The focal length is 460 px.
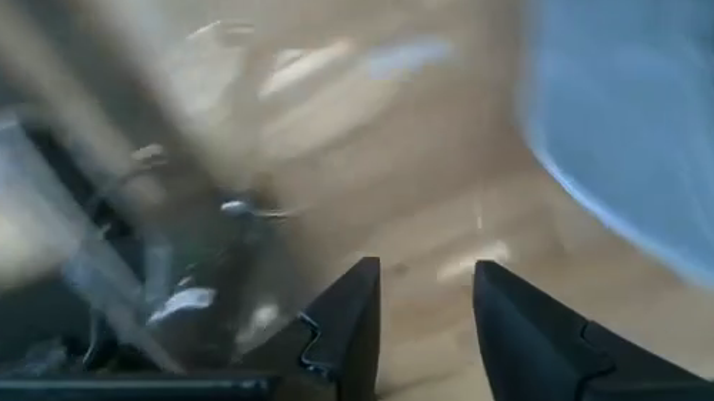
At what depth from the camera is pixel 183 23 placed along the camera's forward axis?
233 millimetres

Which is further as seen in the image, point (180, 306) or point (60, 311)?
point (60, 311)

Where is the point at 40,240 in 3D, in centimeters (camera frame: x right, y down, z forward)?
(-19.5, 2.5, 30.1)

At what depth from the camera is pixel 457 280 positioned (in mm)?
318

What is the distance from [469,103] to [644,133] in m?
0.104

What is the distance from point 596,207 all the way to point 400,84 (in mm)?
149

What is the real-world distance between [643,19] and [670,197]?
0.371ft

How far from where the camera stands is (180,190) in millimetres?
282

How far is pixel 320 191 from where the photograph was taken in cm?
28.3

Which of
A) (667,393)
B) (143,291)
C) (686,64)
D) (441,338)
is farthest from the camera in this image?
(441,338)

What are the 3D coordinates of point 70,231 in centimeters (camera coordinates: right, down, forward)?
(-17.4, 1.9, 29.5)

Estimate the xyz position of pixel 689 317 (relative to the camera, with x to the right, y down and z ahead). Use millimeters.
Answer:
(255, 90, 331)

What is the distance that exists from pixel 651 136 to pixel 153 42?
0.274 metres

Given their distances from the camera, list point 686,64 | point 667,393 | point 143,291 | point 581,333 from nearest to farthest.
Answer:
point 667,393 < point 581,333 < point 686,64 < point 143,291

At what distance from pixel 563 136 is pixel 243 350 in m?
0.212

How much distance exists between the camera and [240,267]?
0.281 metres

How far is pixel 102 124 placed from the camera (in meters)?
0.258

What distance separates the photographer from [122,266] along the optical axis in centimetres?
29.2

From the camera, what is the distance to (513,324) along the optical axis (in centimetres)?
7.9

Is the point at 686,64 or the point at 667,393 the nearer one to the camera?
the point at 667,393

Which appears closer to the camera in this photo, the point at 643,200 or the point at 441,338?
the point at 643,200

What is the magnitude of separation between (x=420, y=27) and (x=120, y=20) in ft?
0.480

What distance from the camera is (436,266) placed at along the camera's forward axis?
312 mm
